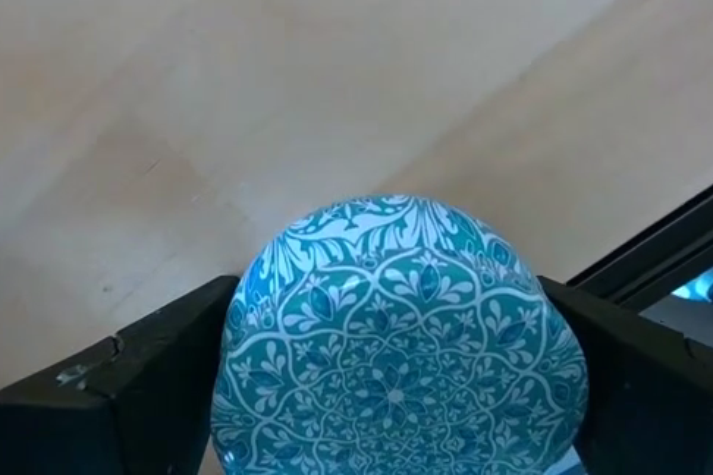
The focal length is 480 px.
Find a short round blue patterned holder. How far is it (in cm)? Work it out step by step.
Location: (405, 364)
Endpoints: (225, 334), (572, 334)
Size in pixels = 572 - 225 = 347 px
True size ≈ 5.7 cm
Distance = focal length · true size / size in pixels = 480 · 5.7 / 347 = 7.9 cm
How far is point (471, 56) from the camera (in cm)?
9.2
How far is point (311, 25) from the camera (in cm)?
8.7
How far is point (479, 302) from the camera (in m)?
0.073
